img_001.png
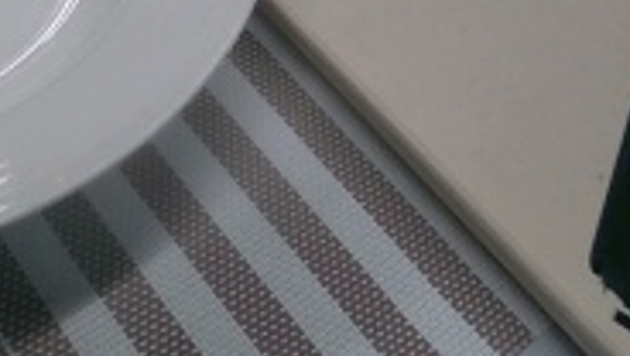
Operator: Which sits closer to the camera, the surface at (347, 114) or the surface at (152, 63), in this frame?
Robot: surface at (152, 63)
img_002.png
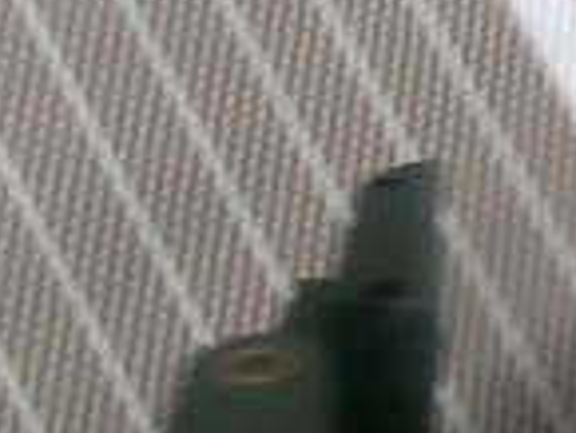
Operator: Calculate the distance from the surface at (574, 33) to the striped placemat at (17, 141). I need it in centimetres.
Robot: 7.9
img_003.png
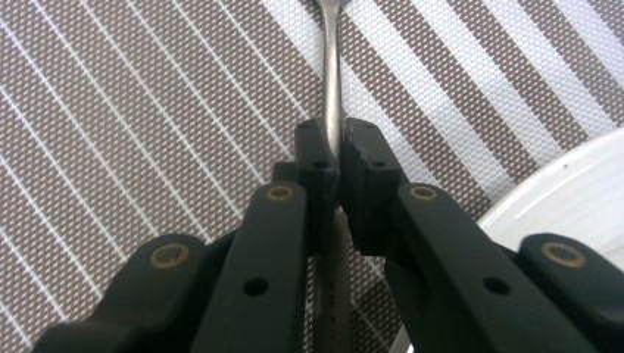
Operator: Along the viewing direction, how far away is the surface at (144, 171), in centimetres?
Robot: 10.2
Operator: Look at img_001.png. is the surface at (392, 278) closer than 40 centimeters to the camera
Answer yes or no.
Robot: Yes.
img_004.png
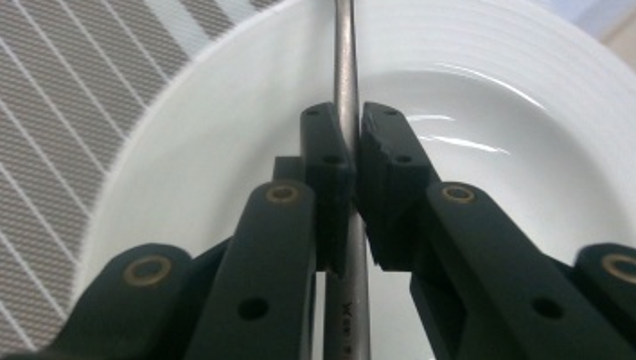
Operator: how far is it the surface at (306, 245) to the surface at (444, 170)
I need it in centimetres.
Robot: 10.1
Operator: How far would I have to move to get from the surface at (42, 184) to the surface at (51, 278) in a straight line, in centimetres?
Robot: 3.1
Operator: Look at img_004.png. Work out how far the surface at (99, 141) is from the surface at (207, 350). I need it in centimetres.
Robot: 11.5
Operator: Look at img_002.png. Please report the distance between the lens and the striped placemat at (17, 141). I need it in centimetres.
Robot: 13.0
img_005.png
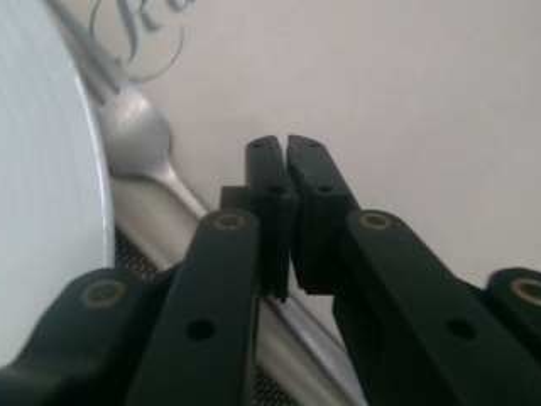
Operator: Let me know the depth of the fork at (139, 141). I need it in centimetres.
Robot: 11.2
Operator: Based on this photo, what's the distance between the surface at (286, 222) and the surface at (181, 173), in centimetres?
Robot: 4.7
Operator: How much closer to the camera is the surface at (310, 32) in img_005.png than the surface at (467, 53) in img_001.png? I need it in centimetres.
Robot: 9.4
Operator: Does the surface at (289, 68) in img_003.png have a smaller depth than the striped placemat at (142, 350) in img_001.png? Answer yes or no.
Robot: Yes.
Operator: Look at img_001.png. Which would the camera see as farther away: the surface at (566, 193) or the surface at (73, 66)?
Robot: surface at (566, 193)
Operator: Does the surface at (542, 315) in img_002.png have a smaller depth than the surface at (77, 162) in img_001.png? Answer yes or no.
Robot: Yes.
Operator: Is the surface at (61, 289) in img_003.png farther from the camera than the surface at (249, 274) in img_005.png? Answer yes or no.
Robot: Yes.
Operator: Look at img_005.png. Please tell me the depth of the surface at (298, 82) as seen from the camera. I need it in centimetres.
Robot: 12.8
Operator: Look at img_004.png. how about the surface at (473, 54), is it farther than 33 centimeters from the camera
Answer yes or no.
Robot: No.
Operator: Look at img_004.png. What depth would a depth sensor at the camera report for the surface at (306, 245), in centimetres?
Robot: 6.5
